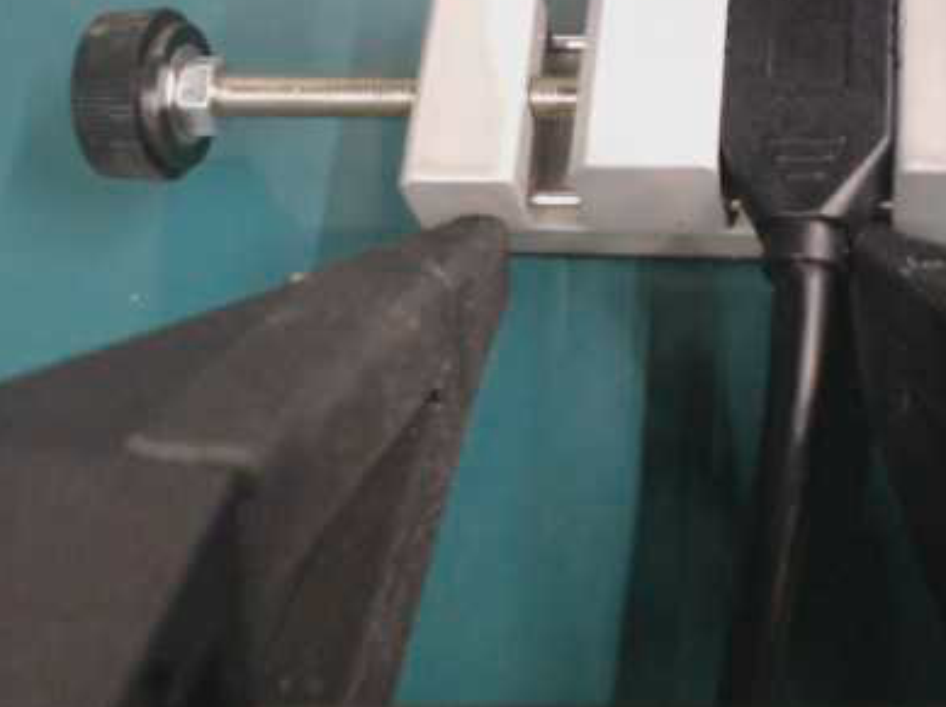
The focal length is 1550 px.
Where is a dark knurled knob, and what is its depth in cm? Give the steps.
Pixel: (127, 129)
Edge pixels: (138, 176), (142, 10)
Size in the image = sqrt((142 - 138)**2 + (176 - 10)**2) = 166 px
Actual size ~ 1.9 cm
Depth = focal length * actual size / size in the image = 1550 * 1.9 / 166 = 17.7 cm
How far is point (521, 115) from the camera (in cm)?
16.6
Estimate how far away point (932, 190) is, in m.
0.15
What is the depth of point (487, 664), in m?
0.16
